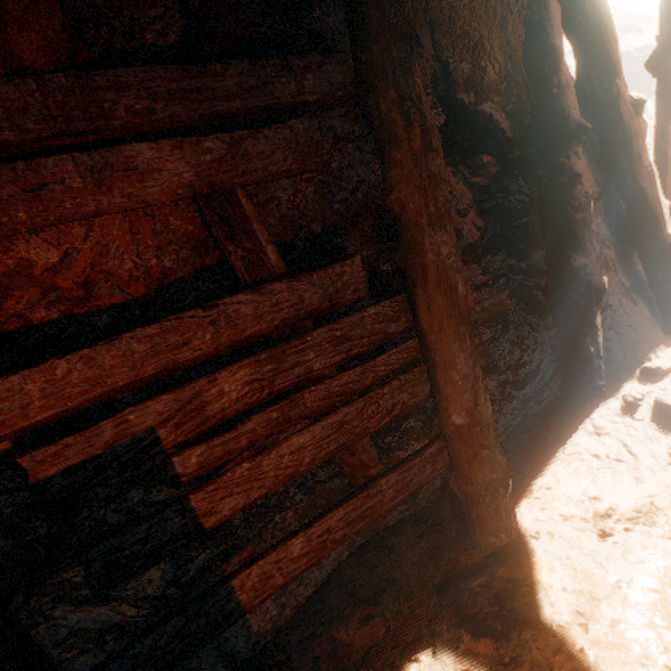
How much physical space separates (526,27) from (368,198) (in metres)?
1.89

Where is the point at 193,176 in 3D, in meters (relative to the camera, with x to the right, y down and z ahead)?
(-0.61, -0.69, 2.42)

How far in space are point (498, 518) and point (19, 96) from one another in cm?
333

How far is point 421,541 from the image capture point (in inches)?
151

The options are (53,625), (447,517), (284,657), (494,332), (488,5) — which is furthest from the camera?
(494,332)

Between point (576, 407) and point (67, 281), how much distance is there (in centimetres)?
418

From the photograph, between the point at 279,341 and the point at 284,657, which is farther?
the point at 284,657

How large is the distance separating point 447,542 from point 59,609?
250cm

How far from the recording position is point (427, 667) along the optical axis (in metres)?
2.70

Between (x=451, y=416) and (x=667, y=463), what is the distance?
2140mm

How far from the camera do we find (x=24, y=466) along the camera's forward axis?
2.14m

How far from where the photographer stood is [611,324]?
495cm

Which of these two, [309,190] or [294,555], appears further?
[309,190]

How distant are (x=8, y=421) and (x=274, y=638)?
239 centimetres

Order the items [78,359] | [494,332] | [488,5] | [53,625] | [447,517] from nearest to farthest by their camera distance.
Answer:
[78,359]
[488,5]
[53,625]
[447,517]
[494,332]

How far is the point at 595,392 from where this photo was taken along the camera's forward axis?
4522 millimetres

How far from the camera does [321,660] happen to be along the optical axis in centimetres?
316

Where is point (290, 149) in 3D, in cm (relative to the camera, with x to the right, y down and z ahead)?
(-20, -91, 266)

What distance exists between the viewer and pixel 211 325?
248 centimetres

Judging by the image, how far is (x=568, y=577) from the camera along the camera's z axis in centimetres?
289

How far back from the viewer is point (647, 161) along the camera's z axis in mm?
4696

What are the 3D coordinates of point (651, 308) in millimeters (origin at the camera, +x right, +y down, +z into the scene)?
(3847, -331, 5826)

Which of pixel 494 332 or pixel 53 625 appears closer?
pixel 53 625
